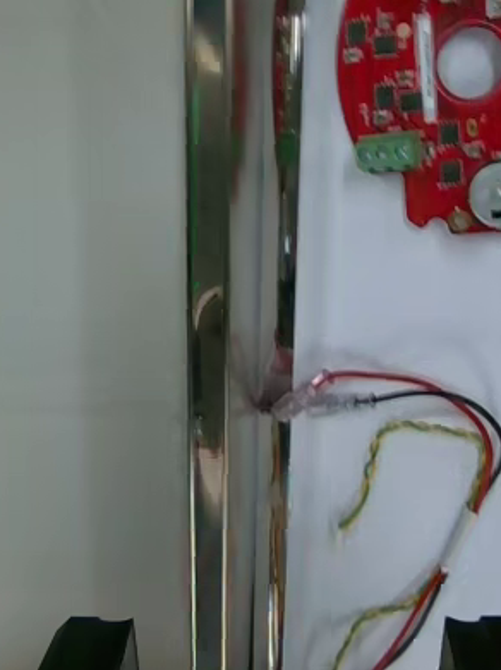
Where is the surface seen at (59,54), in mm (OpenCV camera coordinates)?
(-58, -85, 205)

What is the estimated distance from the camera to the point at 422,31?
17.6 cm

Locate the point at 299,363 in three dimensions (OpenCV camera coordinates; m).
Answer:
(0.016, 0.009, 0.215)

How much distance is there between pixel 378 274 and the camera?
202 mm

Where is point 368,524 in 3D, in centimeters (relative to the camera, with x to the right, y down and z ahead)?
(3.9, 6.3, 22.7)

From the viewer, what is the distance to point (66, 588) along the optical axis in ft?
0.869

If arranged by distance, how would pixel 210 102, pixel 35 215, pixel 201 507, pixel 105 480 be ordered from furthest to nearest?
pixel 105 480 > pixel 35 215 > pixel 201 507 > pixel 210 102

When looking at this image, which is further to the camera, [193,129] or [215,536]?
[215,536]

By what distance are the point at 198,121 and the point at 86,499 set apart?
0.146 meters

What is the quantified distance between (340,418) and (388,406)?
16mm

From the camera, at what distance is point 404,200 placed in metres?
0.194

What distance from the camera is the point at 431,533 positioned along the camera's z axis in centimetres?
22.3

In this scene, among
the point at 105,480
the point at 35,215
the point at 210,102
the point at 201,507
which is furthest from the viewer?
the point at 105,480

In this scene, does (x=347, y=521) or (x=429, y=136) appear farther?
(x=347, y=521)

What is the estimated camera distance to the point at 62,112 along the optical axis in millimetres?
210

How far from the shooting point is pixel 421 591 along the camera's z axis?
0.231m

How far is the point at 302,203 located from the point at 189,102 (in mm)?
49

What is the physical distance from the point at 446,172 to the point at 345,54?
0.043 metres

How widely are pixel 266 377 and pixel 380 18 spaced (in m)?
0.108

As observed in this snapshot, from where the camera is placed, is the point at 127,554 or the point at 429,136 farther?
the point at 127,554

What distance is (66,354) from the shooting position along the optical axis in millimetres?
234

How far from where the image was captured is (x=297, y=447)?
0.224 m

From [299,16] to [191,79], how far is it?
0.042 m
